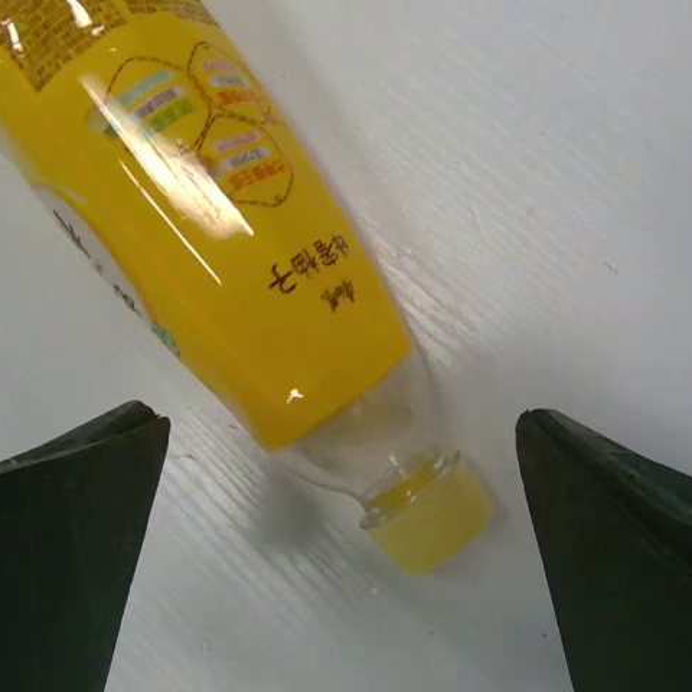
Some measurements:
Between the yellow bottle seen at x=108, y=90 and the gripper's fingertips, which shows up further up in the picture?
The yellow bottle seen at x=108, y=90.
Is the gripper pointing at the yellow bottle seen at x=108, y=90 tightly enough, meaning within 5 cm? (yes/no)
No.
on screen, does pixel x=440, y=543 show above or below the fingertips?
Below.
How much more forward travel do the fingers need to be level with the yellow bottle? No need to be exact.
Roughly 5 cm.
